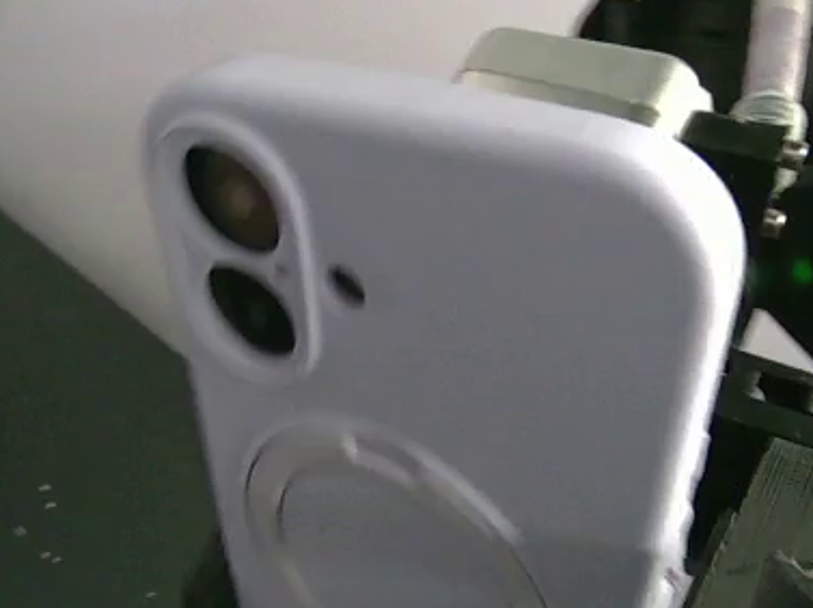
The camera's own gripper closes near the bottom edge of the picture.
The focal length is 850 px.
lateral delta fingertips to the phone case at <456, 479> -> Right 12 mm
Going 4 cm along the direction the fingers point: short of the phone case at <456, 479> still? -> No
